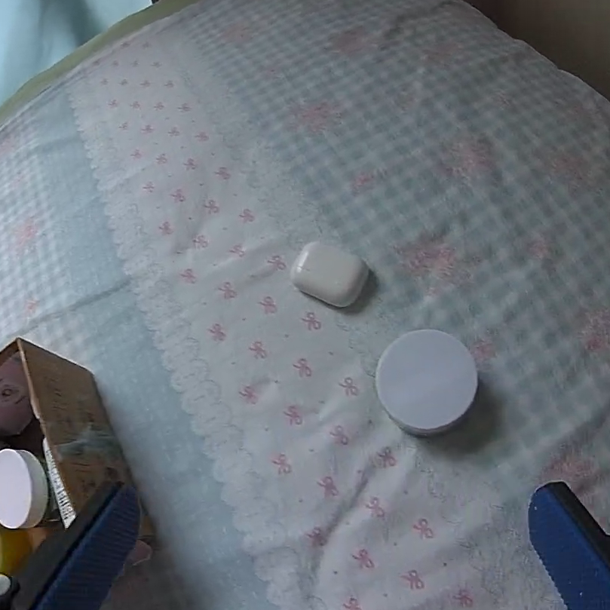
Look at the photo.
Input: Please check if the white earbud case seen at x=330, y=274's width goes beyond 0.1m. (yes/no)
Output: No.
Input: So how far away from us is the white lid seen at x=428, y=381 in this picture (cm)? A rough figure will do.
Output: 30cm.
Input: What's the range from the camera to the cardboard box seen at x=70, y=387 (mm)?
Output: 335mm.
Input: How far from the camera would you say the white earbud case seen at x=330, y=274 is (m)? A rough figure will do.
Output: 0.36m.
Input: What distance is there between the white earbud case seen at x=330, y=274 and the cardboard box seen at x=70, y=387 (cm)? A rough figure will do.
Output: 23cm.
